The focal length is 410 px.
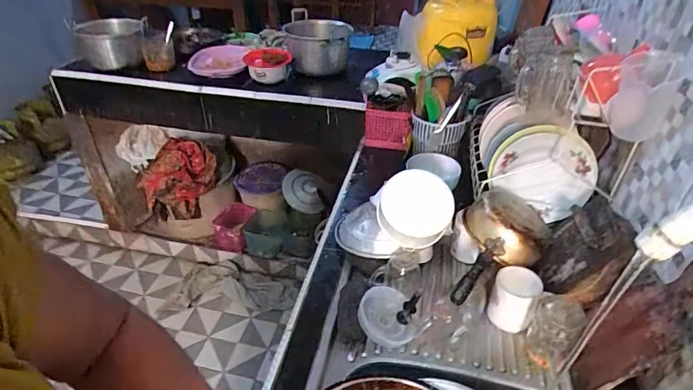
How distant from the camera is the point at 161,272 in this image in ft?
7.106

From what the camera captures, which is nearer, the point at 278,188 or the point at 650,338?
the point at 650,338

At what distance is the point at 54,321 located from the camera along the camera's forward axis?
13.95 inches

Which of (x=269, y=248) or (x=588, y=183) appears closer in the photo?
(x=588, y=183)

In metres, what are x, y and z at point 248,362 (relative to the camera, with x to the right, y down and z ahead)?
(-0.405, 0.694, 1.719)

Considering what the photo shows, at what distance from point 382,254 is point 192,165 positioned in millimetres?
1345

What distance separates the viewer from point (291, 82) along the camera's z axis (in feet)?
5.267

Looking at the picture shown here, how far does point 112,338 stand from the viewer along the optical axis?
1.228 feet

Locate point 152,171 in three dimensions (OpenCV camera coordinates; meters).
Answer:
(-0.889, -0.109, 1.896)

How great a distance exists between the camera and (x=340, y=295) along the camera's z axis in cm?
83.8

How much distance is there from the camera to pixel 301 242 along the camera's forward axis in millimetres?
1976

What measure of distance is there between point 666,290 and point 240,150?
1.985 metres

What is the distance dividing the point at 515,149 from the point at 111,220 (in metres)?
2.091

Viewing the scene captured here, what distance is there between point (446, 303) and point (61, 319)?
58.0 centimetres

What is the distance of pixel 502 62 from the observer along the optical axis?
1331 millimetres

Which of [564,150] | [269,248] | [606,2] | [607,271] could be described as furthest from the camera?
[269,248]

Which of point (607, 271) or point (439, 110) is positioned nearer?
point (607, 271)

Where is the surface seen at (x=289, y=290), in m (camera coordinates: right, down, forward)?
(-0.277, 0.467, 2.025)

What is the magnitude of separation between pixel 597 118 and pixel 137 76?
5.329 feet

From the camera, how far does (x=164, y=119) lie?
1756 mm

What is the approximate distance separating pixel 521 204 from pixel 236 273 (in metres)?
1.545

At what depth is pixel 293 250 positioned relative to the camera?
198.7cm

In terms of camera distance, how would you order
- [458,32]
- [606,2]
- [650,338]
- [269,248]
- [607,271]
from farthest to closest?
[269,248] > [458,32] > [606,2] > [607,271] > [650,338]
